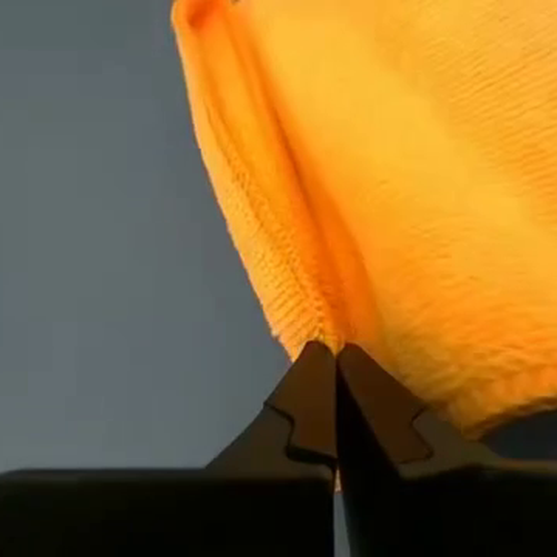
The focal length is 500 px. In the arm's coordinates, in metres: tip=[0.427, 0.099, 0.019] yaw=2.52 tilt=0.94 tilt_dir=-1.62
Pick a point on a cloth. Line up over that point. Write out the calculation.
Cloth: pixel (486, 160)
Where the gripper would land: (363, 379)
Offset right in the image ~ 0.036 m
Offset up in the image ~ 0.049 m
Image right, in the arm's axes = (cos(yaw), sin(yaw)) = (cos(2.52), sin(2.52)) = (-0.813, 0.582)
Image up, in the arm's axes = (-sin(yaw), cos(yaw)) = (-0.582, -0.813)
Move = offset right * image right + offset up * image up = 0.036 * (-0.813, 0.582) + 0.049 * (-0.582, -0.813) = (-0.058, -0.019) m
Target = tip + move = (0.427, 0.099) + (-0.058, -0.019) = (0.369, 0.080) m
Distance to move = sqrt((-0.058)**2 + (-0.019)**2) = 0.061 m
Lined up before moving (within 0.02 m)? 0.061 >= 0.02, so no
